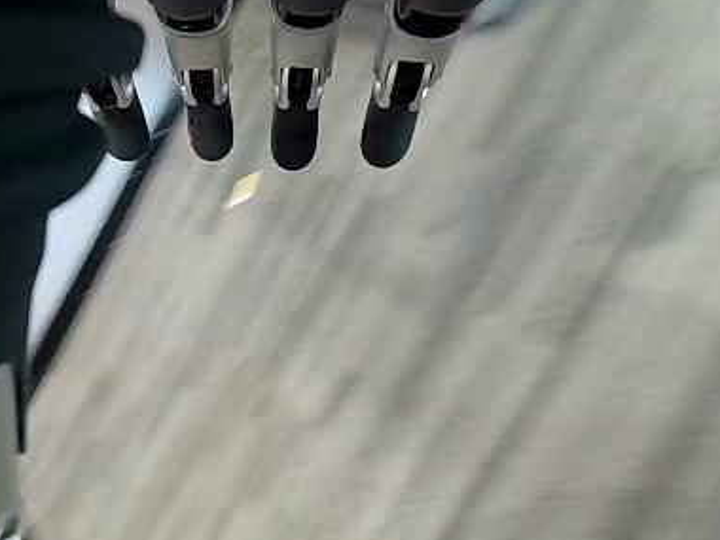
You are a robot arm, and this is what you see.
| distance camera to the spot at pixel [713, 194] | 67.1 cm |
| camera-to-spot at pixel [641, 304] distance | 67.2 cm |
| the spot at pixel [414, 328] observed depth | 78.1 cm |
